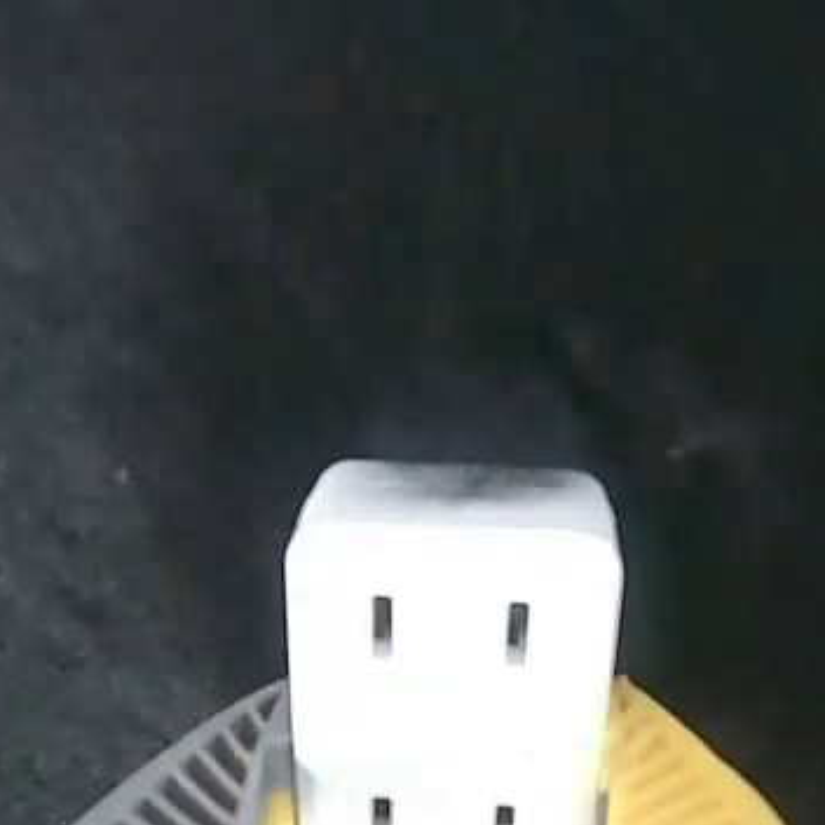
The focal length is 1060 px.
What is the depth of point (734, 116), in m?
0.098
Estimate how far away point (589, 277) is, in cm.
10.3
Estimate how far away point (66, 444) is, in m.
0.111
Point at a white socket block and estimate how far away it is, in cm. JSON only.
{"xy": [451, 587], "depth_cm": 9.3}
